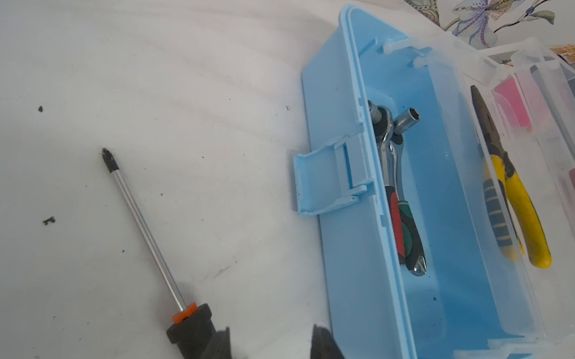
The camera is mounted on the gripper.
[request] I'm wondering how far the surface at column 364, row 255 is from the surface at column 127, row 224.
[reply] 14.8 centimeters.
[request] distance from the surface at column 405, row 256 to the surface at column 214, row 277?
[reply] 17.3 centimeters.
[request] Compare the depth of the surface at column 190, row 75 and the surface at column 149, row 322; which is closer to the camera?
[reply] The surface at column 149, row 322.
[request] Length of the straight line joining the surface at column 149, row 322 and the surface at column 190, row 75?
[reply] 16.4 centimeters.
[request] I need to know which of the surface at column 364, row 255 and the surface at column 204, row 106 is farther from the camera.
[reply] The surface at column 204, row 106.
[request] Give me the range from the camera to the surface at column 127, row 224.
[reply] 17.3 centimeters.
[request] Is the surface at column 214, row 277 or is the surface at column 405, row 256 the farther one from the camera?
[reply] The surface at column 405, row 256.
